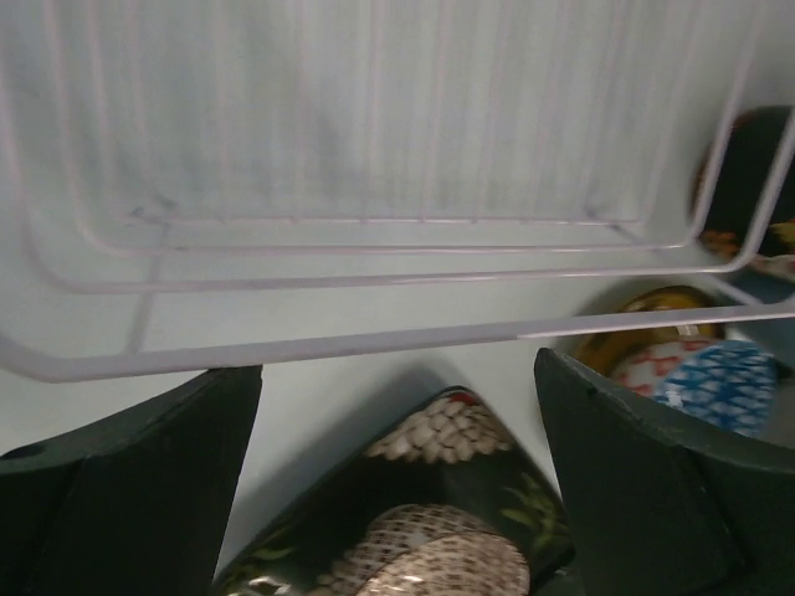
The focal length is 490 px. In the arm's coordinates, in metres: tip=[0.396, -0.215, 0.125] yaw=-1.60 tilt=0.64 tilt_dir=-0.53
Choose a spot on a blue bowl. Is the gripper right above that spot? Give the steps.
Blue bowl: pixel (708, 379)
Going straight down, the gripper lands at: (330, 263)
Gap right in the image ≈ 0.207 m
Gap up in the image ≈ -0.076 m
Image right, in the arm's axes = (cos(yaw), sin(yaw)) = (cos(-1.60), sin(-1.60)) = (-0.029, -1.000)
Image up, in the arm's axes = (-sin(yaw), cos(yaw)) = (1.000, -0.029)
Move = gap right × image right + gap up × image up = 0.207 × (-0.029, -1.000) + (-0.076) × (1.000, -0.029) = (-0.082, -0.205) m
Target = tip + move = (0.396, -0.215) + (-0.082, -0.205) = (0.314, -0.420) m
Distance to move = √((-0.082)² + (-0.205)²) = 0.221 m
Lined up (within 0.02 m)? 0.221 ≥ 0.02, so no
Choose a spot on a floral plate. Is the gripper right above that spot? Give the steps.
Floral plate: pixel (460, 435)
Going straight down, the gripper lands at: (330, 263)
Gap right in the image ≈ 0.071 m
Gap up in the image ≈ -0.114 m
Image right, in the arm's axes = (cos(yaw), sin(yaw)) = (cos(-1.60), sin(-1.60)) = (-0.029, -1.000)
Image up, in the arm's axes = (-sin(yaw), cos(yaw)) = (1.000, -0.029)
Move = gap right × image right + gap up × image up = 0.071 × (-0.029, -1.000) + (-0.114) × (1.000, -0.029) = (-0.116, -0.068) m
Target = tip + move = (0.396, -0.215) + (-0.116, -0.068) = (0.280, -0.283) m
Distance to move = √((-0.116)² + (-0.068)²) = 0.134 m
Lined up (within 0.02 m)? 0.134 ≥ 0.02, so no
